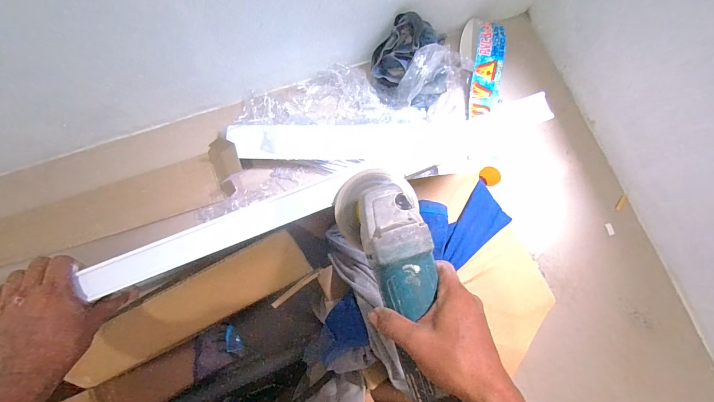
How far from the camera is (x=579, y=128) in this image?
3.255 ft

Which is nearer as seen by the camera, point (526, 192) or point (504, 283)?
point (504, 283)

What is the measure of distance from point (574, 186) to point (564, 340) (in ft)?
1.484

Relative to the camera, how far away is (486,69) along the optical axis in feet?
3.341

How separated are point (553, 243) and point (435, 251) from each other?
2.094ft

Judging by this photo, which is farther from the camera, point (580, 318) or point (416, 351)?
point (580, 318)

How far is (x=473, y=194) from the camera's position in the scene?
593 mm

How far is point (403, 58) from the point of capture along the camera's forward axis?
0.965 metres

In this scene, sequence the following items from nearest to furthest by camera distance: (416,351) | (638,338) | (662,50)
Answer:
(416,351)
(662,50)
(638,338)

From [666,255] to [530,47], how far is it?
778mm

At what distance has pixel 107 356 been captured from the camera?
504 millimetres

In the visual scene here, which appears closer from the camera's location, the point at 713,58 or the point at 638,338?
the point at 713,58

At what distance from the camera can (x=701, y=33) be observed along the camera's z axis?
0.706m

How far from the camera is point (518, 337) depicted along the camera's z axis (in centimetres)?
53.6

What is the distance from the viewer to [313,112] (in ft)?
3.390

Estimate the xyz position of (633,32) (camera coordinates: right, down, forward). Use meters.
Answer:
(0.708, -0.432, 0.828)

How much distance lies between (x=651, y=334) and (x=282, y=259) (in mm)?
1079

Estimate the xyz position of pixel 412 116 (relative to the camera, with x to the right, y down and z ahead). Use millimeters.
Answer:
(173, -265, 1012)

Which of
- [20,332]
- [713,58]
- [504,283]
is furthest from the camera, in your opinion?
[713,58]

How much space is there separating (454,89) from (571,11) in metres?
0.392

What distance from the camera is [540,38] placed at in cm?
108.6

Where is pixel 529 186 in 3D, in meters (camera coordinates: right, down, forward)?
(0.539, -0.046, 1.008)

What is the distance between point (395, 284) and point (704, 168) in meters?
0.951
